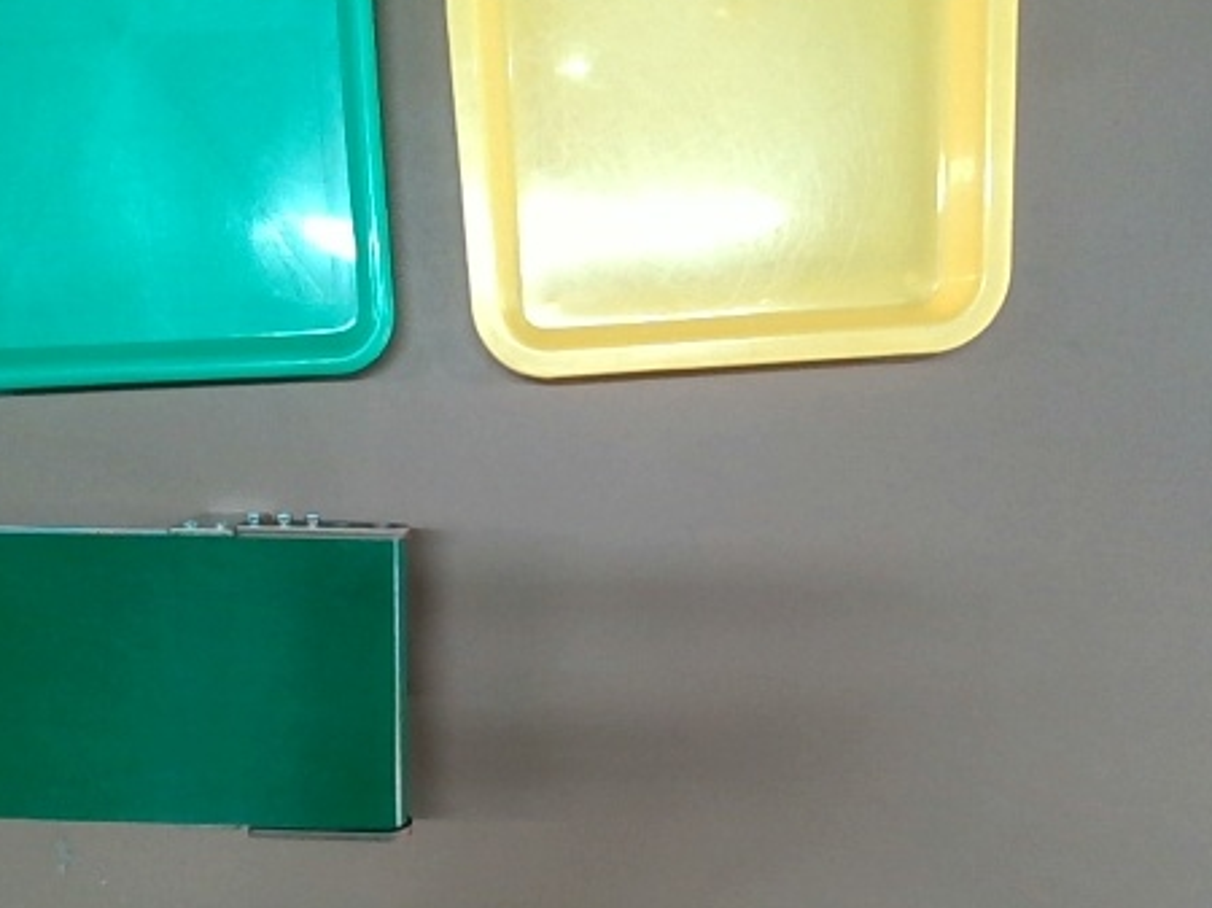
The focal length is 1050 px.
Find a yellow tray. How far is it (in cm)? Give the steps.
Position in the image: (731, 160)
Opposite edges: (461, 168), (1011, 168)
Span in pixels = 1011 - 461 = 550 px
True span ≈ 26.7 cm
Distance = focal length · true span / span in pixels = 1050 · 26.7 / 550 = 51.0 cm
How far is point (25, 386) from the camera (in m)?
0.53
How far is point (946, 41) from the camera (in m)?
0.50
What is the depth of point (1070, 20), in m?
0.51
